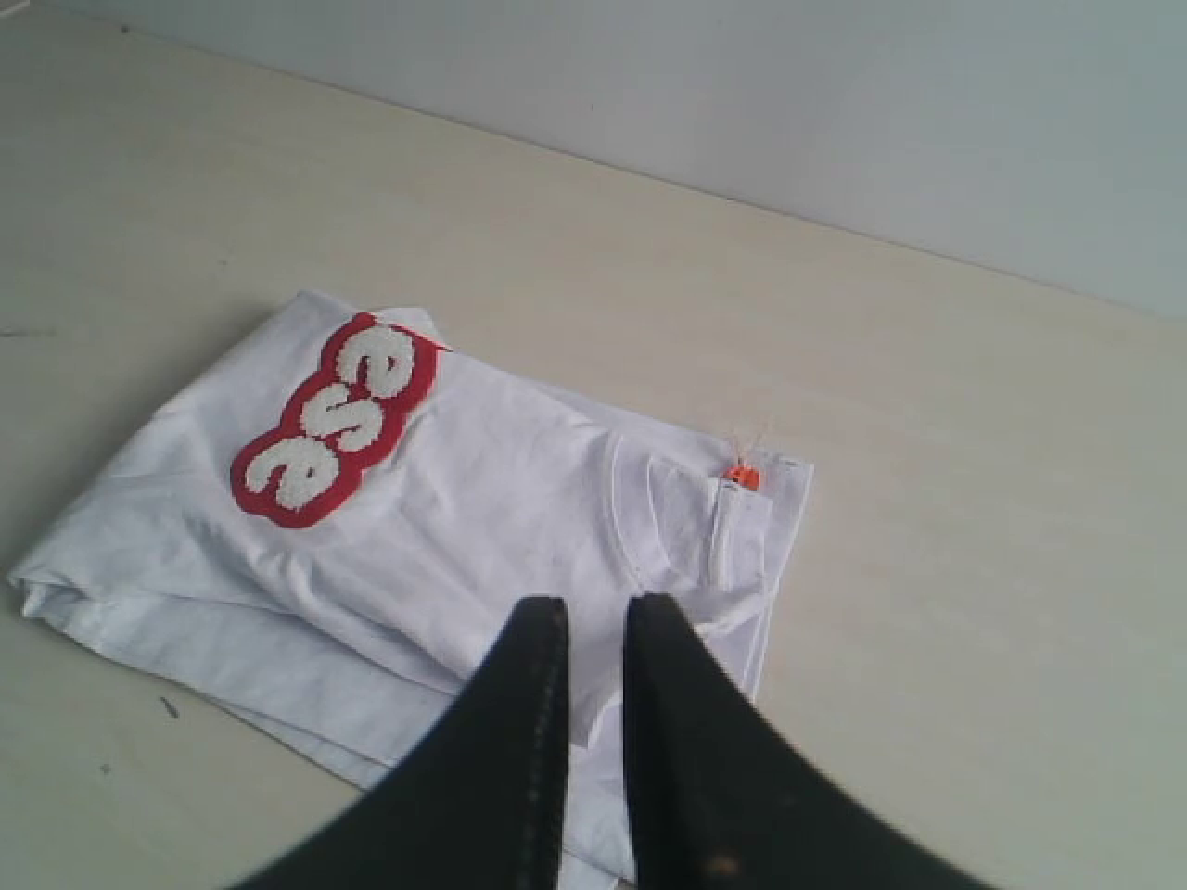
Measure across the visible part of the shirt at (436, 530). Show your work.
Actual size ≈ 20.6 cm
Edge pixels: (318, 764), (514, 377)
Size in the image = √((514 − 318)² + (764 − 377)²) = 434 px
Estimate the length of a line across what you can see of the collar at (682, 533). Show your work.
Actual size ≈ 7.8 cm
Edge pixels: (610, 503), (762, 567)
Size in the image = √((762 − 610)² + (567 − 503)²) = 165 px
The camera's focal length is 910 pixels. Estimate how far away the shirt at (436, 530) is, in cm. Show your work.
Distance from the camera = focal length × actual size ÷ size in the image = 910 × 20.6 ÷ 434 = 43.2 cm
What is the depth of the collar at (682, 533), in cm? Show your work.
Distance from the camera = focal length × actual size ÷ size in the image = 910 × 7.8 ÷ 165 = 43.0 cm
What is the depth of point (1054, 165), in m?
0.543
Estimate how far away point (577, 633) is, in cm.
40.9
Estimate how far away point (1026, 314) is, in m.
0.585
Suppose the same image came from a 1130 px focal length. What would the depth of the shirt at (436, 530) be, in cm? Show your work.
Distance from the camera = focal length × actual size ÷ size in the image = 1130 × 20.6 ÷ 434 = 53.6 cm
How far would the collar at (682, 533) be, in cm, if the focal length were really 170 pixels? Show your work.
Distance from the camera = focal length × actual size ÷ size in the image = 170 × 7.8 ÷ 165 = 8.0 cm
